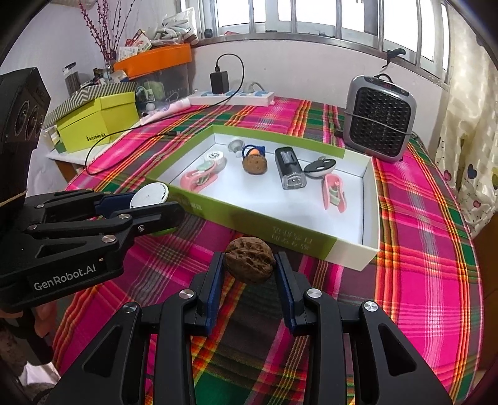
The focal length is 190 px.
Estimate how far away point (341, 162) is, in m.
0.23
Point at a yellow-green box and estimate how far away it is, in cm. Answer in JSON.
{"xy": [108, 114], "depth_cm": 34.6}
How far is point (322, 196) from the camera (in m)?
0.21
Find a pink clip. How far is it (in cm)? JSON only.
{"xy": [190, 180], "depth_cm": 20.6}
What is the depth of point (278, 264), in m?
0.10
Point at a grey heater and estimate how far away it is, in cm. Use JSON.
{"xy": [381, 110], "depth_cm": 20.8}
